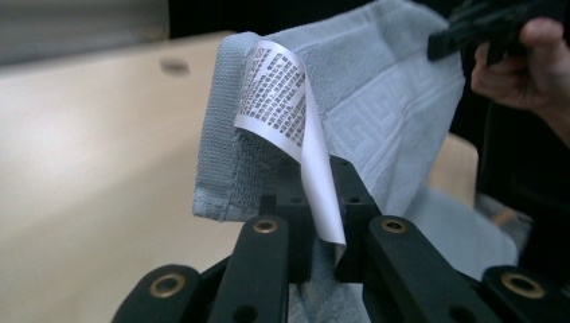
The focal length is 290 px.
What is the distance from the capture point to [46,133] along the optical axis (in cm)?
32.2

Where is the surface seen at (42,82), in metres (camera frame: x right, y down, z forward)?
(-0.328, -0.107, 0.391)

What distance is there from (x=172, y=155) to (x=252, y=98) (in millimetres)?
267

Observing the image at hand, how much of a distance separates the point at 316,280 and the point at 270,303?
0.123 ft

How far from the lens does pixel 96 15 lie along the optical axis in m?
1.416

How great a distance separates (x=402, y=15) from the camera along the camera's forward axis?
244 mm

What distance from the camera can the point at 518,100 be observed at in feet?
1.059

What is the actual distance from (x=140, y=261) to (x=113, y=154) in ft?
0.471

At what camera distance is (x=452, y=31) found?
251 millimetres

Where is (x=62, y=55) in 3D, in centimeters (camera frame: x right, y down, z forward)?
(-122.4, -58.2, 159.0)

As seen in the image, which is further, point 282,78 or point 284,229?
point 282,78

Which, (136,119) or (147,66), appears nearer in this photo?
(136,119)

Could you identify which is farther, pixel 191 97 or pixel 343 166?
pixel 191 97

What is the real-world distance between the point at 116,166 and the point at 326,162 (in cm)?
28.3

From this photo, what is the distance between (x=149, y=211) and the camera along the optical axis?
0.909 ft

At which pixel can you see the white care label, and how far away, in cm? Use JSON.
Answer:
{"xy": [292, 121], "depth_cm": 10.9}

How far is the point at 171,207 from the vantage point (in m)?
0.286

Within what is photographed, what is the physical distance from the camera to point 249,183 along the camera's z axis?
12.7 centimetres
